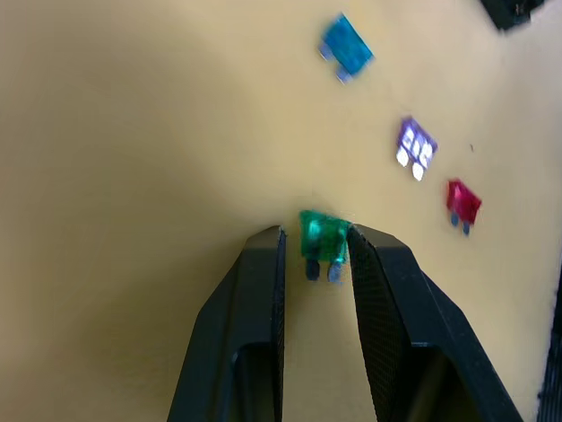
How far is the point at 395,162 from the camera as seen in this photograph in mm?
132

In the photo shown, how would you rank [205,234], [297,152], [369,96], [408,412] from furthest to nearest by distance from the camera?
1. [369,96]
2. [297,152]
3. [205,234]
4. [408,412]

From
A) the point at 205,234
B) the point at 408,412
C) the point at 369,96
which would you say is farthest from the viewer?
the point at 369,96

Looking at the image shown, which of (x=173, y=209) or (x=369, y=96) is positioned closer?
(x=173, y=209)

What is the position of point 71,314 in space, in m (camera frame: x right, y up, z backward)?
(-0.040, -0.020, -0.068)

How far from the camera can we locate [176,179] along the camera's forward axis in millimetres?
84

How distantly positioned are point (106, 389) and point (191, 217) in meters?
0.039

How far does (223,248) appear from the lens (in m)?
0.087

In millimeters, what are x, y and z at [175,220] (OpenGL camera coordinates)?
(-25, -2, -82)

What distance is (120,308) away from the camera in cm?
7.2

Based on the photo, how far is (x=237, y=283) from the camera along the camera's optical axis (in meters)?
0.069

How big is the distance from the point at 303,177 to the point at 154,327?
5.8 centimetres

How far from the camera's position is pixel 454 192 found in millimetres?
143

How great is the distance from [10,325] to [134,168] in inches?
1.48

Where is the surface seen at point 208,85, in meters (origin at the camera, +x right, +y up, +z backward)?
(-0.019, 0.034, -0.094)

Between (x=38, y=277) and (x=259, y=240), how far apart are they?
0.147 feet

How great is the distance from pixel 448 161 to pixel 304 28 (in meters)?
0.084

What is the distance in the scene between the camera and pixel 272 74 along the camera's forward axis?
10.7cm

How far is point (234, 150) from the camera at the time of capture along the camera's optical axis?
0.311 ft

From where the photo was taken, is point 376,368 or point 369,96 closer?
point 376,368

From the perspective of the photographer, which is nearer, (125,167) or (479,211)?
(125,167)

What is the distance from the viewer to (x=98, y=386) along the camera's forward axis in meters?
0.068
